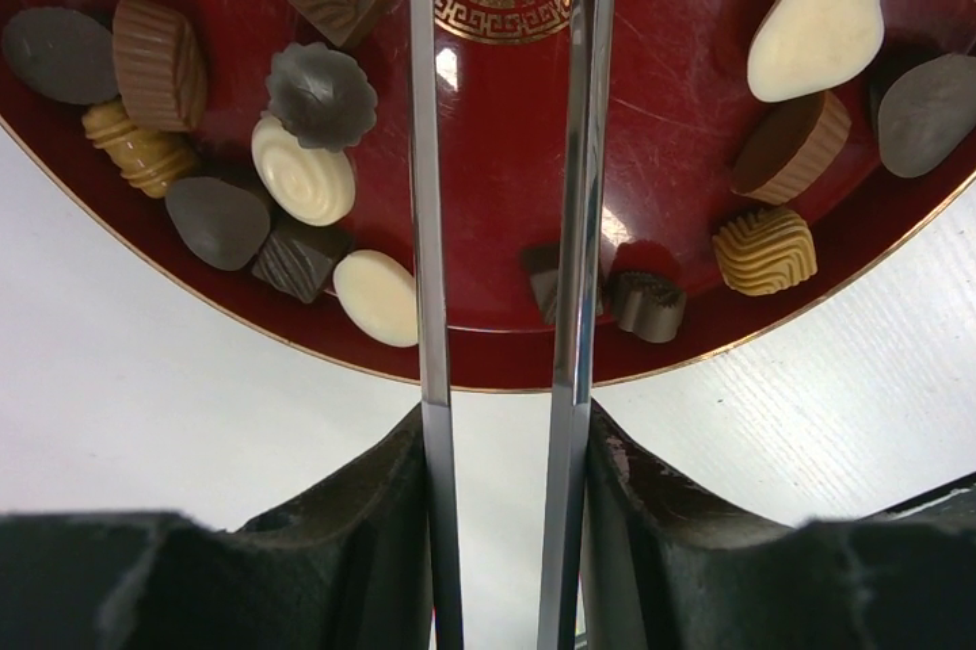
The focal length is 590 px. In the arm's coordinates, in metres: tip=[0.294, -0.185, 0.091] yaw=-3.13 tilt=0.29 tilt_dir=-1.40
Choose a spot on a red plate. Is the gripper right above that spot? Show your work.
Red plate: pixel (685, 109)
Going straight down, the gripper lands at: (519, 265)
Offset right in the image ~ 0.052 m
Offset up in the image ~ 0.054 m
Image right, in the arm's axes = (cos(yaw), sin(yaw)) = (cos(-3.13), sin(-3.13)) = (-1.000, -0.012)
Image up, in the arm's axes = (-sin(yaw), cos(yaw)) = (0.012, -1.000)
Move = offset right * image right + offset up * image up = 0.052 * (-1.000, -0.012) + 0.054 * (0.012, -1.000) = (-0.051, -0.055) m
Target = tip + move = (0.294, -0.185) + (-0.051, -0.055) = (0.243, -0.240) m
Length of the move = sqrt((-0.051)**2 + (-0.055)**2) = 0.075 m
Lined up (within 0.02 m)? 0.075 >= 0.02, so no
